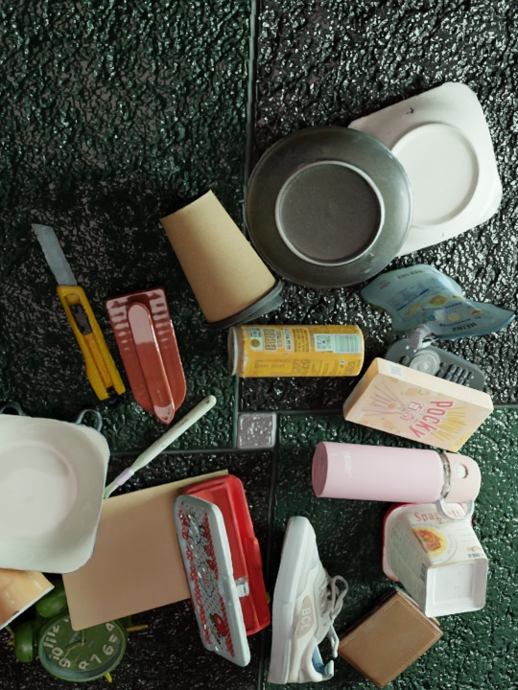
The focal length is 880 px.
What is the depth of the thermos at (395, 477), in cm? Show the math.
Edges: (311, 468), (481, 482)
Actual size across the view ≈ 20.4 cm
Apparent size = √((481 − 311)² + (482 − 468)²) = 171 px
Distance from the camera = focal length × actual size ÷ apparent size = 880 × 20.4 ÷ 171 = 105.0 cm
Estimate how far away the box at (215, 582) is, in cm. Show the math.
Edges: (205, 480), (245, 665)
Actual size across the view ≈ 21.7 cm
Apparent size = √((245 − 205)² + (665 − 480)²) = 189 px
Distance from the camera = focal length × actual size ÷ apparent size = 880 × 21.7 ÷ 189 = 101.0 cm
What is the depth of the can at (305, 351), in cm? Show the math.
Edges: (228, 351), (364, 350)
Actual size across the view ≈ 15.0 cm
Apparent size = √((364 − 228)² + (351 − 350)²) = 136 px
Distance from the camera = focal length × actual size ÷ apparent size = 880 × 15.0 ÷ 136 = 97.1 cm
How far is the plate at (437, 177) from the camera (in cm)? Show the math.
Edges: (408, 98), (459, 234)
Actual size across the view ≈ 15.6 cm
Apparent size = √((459 − 408)² + (234 − 98)²) = 145 px
Distance from the camera = focal length × actual size ÷ apparent size = 880 × 15.6 ÷ 145 = 94.7 cm
